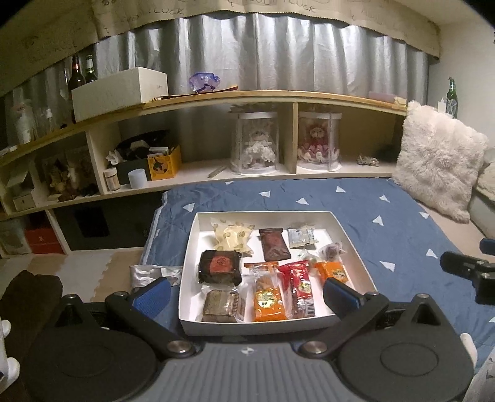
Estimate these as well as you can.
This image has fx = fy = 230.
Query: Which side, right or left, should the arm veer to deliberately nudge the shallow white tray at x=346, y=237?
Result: right
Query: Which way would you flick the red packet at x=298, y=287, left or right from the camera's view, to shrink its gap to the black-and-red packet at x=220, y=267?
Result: left
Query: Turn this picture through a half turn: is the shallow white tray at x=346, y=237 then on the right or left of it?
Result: left
